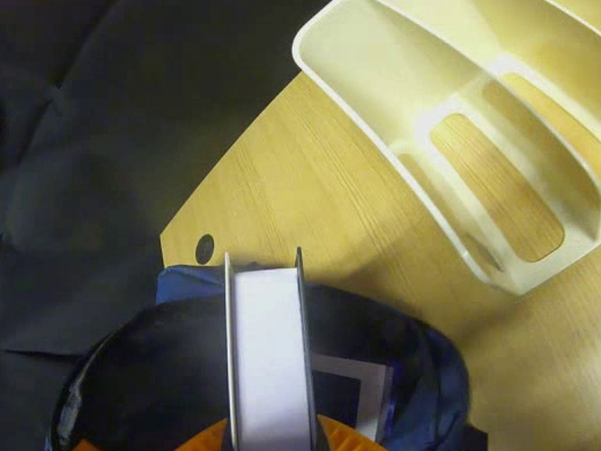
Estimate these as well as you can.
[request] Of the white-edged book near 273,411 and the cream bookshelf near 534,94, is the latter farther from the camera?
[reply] yes
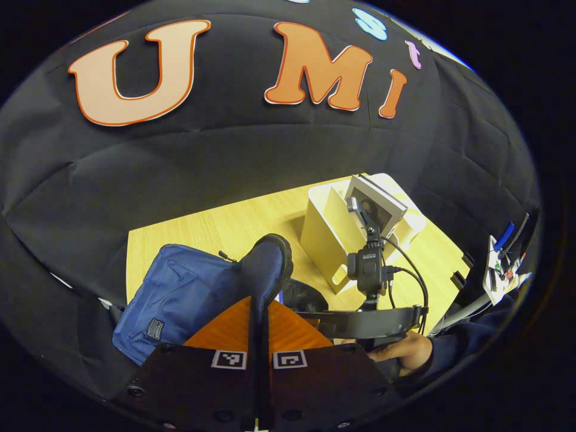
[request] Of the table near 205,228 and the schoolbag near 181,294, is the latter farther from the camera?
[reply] no
